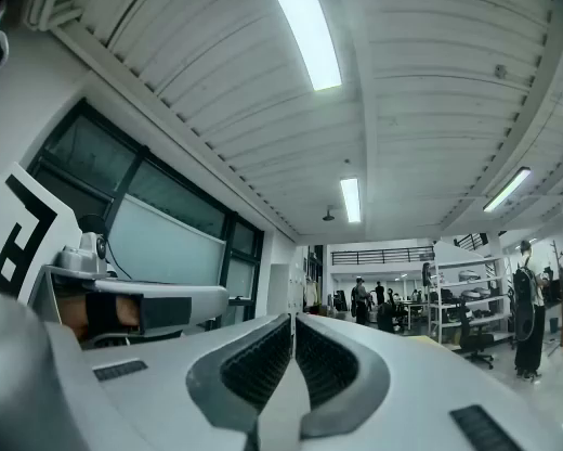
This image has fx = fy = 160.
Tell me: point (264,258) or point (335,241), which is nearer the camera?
point (264,258)
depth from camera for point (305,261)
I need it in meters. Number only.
4.97
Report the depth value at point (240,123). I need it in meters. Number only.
1.53
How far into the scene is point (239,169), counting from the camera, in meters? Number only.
2.20
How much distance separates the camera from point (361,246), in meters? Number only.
5.87
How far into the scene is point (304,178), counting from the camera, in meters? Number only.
2.24
